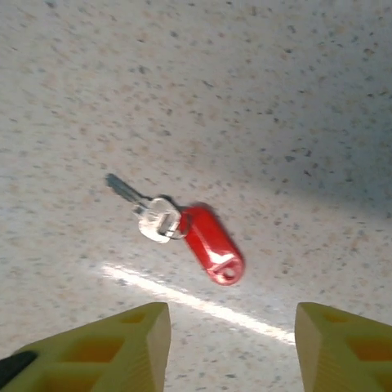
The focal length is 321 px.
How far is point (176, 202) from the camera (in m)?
0.184
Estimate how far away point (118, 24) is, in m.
0.181
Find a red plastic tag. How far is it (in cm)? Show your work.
Position in the image: (214, 245)
Opposite edges: (187, 207), (237, 282)
Apparent size = sqrt((237 - 187)^2 + (282 - 207)^2) = 90 px
Actual size: about 5.0 cm
Distance = focal length * actual size / apparent size = 321 * 5.0 / 90 = 17.8 cm
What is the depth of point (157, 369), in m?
0.082
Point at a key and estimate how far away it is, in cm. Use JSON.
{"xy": [159, 218], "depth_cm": 18.7}
